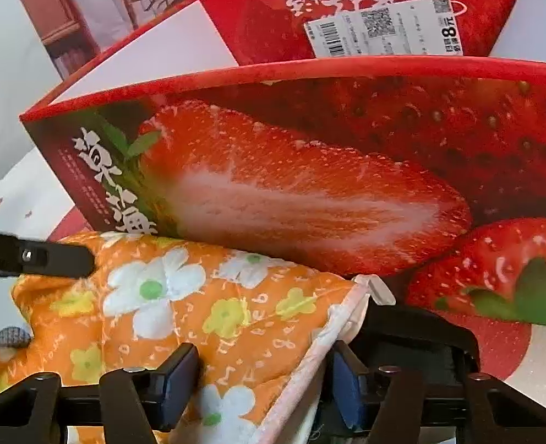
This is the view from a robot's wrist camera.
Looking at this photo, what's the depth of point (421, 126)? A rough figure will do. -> 13 cm
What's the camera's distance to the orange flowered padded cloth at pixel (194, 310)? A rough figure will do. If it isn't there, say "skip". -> 15 cm
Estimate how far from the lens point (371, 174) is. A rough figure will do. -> 15 cm
